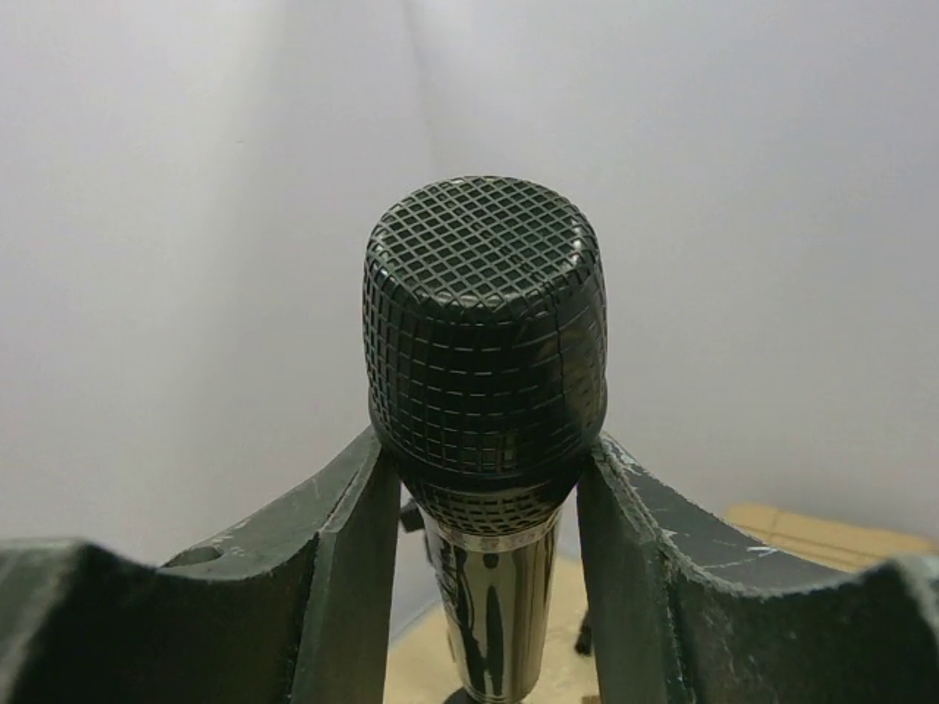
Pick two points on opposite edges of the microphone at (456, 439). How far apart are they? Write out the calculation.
True size ~ 3.8 cm
Edges: (382, 441), (594, 438)
Apparent size = sqrt((594 - 382)**2 + (441 - 438)**2) = 212 px
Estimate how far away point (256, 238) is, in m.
0.765
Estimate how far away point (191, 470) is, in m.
0.748
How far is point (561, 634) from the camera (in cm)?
87.1
